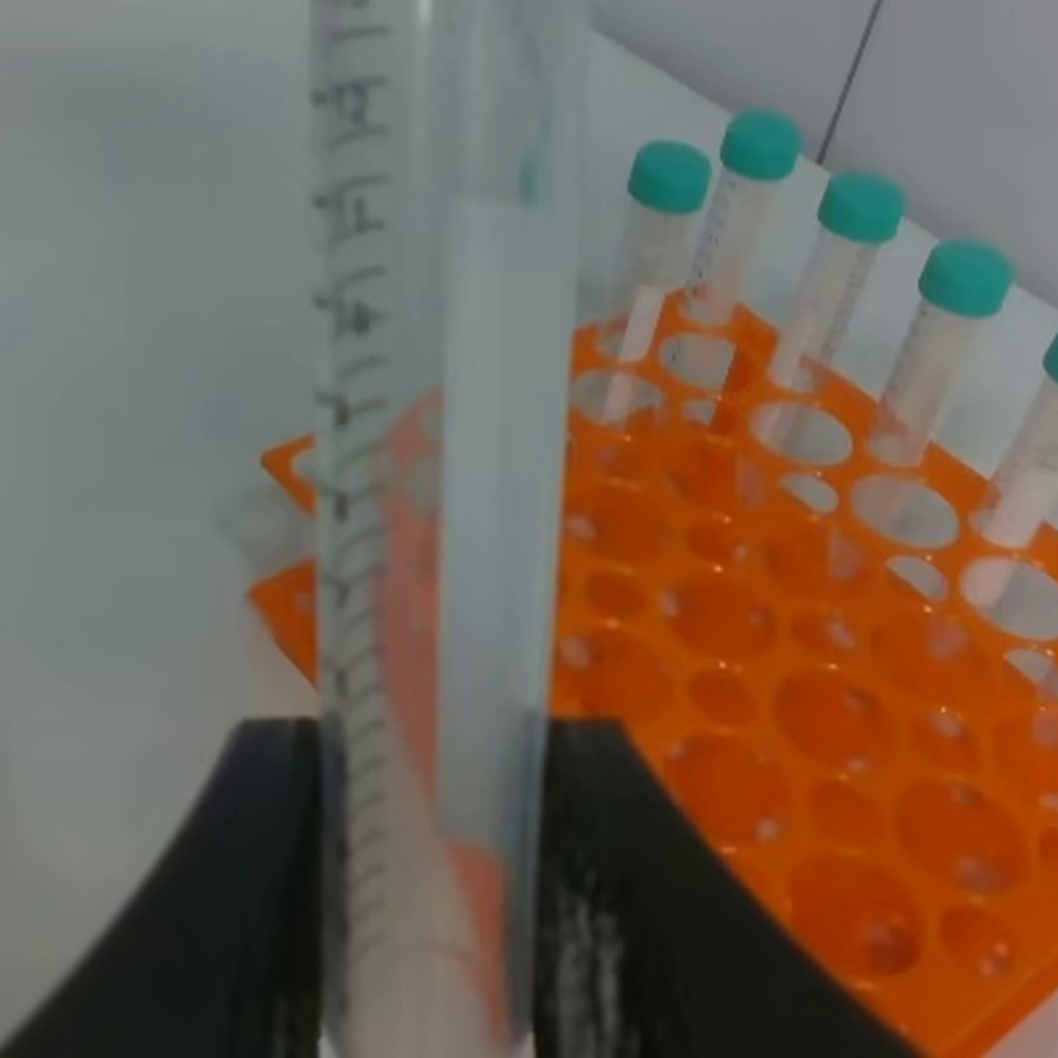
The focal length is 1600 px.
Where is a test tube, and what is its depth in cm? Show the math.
Position in the image: (964, 280)
Opposite edges: (876, 458), (984, 244)
Apparent size = √((984 - 876)² + (458 - 244)²) = 240 px
Physical size ≈ 6.6 cm
Depth = focal length · physical size / apparent size = 1600 · 6.6 / 240 = 44.0 cm
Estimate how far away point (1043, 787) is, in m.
0.10
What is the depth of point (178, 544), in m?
0.46
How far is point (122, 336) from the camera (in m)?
0.53
